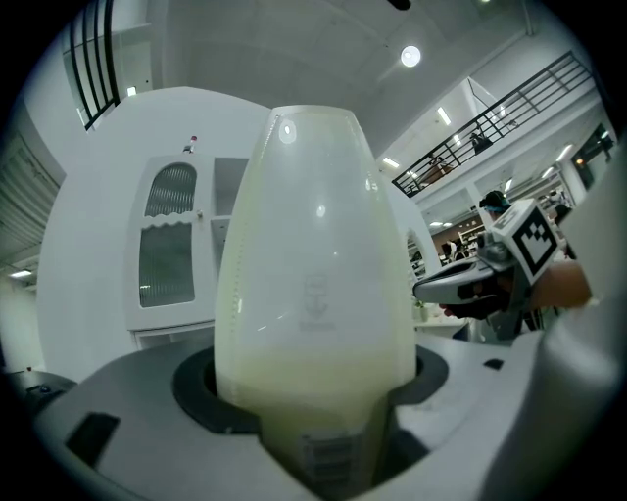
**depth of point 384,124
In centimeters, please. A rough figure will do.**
About 315 cm

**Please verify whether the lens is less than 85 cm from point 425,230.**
No

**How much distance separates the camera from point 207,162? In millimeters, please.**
About 468 mm

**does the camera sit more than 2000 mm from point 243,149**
No

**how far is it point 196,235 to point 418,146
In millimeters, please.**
About 6018 mm

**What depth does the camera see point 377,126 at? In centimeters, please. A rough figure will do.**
About 323 cm

